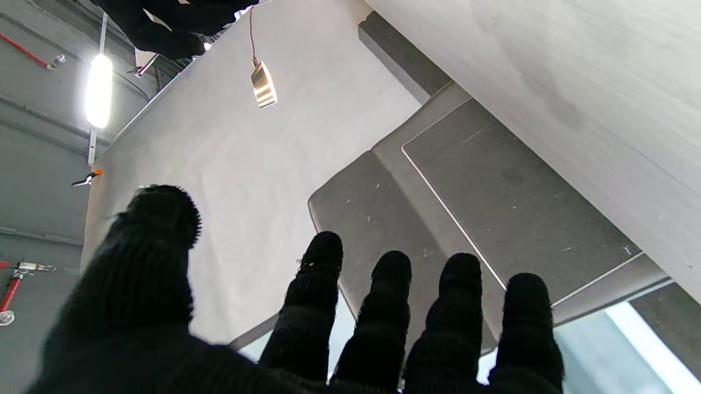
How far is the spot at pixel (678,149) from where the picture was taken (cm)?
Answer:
19.1 centimetres.
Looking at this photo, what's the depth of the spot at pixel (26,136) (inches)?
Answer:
63.6 inches.
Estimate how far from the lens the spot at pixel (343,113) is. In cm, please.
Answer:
65.2 centimetres.
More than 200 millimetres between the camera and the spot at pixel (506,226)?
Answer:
Yes.
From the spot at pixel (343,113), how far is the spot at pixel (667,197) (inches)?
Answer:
20.9 inches.
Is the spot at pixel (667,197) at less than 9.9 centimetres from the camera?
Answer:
No.
